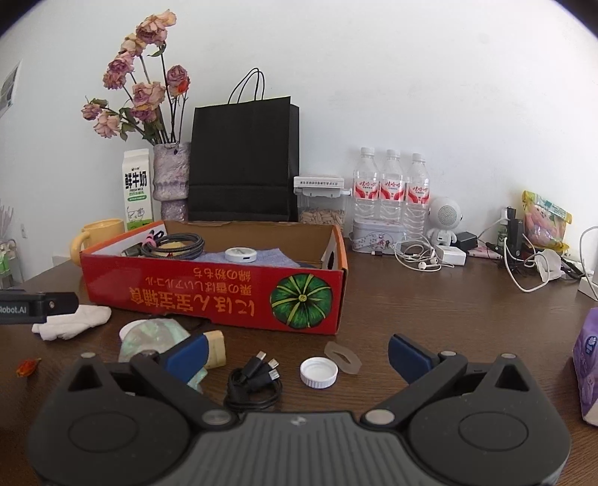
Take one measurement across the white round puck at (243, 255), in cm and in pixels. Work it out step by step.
Real span ≈ 4.0 cm
Endpoints: (224, 255), (256, 255)
Apparent span = 256 − 224 = 32 px
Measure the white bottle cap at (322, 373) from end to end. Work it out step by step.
Real span ≈ 3.1 cm
Endpoints: (299, 373), (338, 373)
Apparent span = 338 − 299 = 39 px
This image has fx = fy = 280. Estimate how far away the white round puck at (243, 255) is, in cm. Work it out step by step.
Depth = focal length × real span ÷ apparent span = 280 × 4.0 ÷ 32 = 35.0 cm
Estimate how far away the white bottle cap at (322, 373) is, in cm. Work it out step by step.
Depth = focal length × real span ÷ apparent span = 280 × 3.1 ÷ 39 = 22.3 cm
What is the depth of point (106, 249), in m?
0.325
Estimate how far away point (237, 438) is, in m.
0.048
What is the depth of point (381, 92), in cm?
56.8
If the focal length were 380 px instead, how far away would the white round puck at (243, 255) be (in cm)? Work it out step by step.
Depth = focal length × real span ÷ apparent span = 380 × 4.0 ÷ 32 = 47.5 cm
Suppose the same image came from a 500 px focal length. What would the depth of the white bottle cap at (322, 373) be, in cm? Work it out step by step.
Depth = focal length × real span ÷ apparent span = 500 × 3.1 ÷ 39 = 39.7 cm
